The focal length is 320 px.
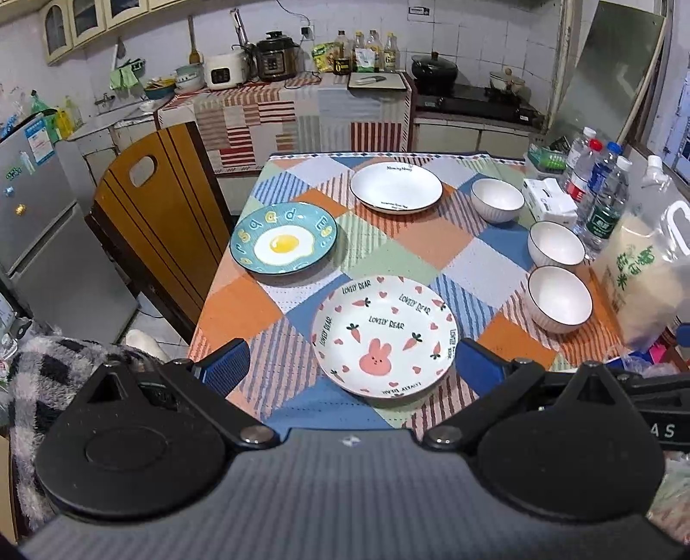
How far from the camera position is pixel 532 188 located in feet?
2.08

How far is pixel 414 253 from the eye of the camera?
1.865 feet

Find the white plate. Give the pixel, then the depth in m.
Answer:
[396,188], 0.710 m

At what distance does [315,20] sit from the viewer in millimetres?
1396

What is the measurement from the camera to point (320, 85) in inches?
53.93

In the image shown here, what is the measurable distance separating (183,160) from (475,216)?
2.282 ft

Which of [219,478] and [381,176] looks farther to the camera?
[381,176]

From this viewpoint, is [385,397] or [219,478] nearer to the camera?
[219,478]

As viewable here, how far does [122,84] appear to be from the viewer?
1.44m

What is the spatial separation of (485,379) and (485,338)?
36.3 cm

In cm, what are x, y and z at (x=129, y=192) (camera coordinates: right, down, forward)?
(-45.4, -15.1, 53.9)

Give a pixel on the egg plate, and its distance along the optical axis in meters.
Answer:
(283,244), 0.584 meters

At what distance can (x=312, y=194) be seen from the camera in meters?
0.71

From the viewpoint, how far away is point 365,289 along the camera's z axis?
0.48 meters

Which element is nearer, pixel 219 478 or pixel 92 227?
pixel 219 478

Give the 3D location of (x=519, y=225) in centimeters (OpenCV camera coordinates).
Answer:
(36.1, -8.6, 61.6)

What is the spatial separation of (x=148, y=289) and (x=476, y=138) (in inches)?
61.24

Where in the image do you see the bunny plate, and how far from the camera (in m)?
[383,335], 0.444 m

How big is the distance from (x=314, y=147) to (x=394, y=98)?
0.47m

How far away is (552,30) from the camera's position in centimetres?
108.4
